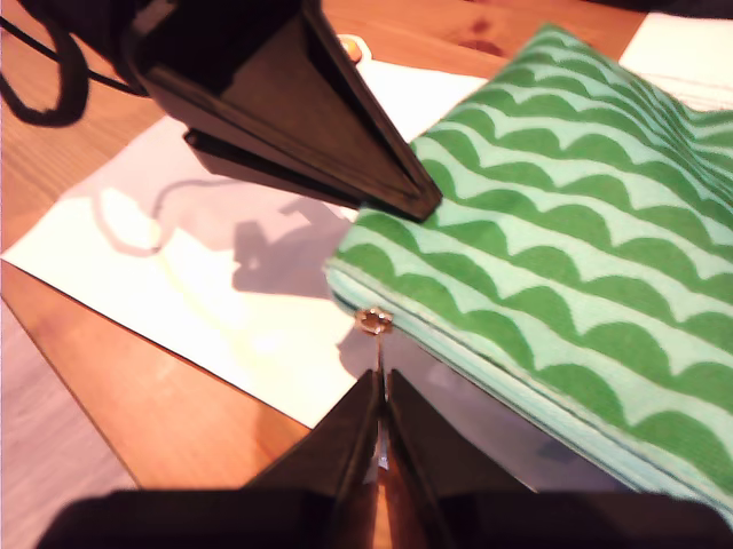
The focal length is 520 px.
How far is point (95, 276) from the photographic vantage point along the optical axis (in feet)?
0.81

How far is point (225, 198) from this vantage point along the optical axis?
0.27 m

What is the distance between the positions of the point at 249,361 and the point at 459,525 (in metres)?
0.15

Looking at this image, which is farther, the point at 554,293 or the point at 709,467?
the point at 554,293

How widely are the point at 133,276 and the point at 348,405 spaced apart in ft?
0.56

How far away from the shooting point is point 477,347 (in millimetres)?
129

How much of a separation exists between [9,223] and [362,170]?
0.24m

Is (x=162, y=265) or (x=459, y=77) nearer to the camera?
(x=162, y=265)

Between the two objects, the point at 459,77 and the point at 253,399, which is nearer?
the point at 253,399

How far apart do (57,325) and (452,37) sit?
10.62 inches

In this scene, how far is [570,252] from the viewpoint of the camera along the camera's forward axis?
140 millimetres

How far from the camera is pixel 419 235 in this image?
149 mm

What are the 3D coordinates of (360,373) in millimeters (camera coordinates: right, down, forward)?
(-5, 35, 189)

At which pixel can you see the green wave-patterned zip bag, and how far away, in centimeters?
[550,216], 14.8 centimeters

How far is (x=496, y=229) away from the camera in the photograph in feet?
0.48

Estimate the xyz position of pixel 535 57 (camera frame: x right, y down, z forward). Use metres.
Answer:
(0.059, -0.081, 0.191)

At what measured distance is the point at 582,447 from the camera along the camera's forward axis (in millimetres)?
117

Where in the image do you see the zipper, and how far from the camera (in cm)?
[375,324], 13.7 cm

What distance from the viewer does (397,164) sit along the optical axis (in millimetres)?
149
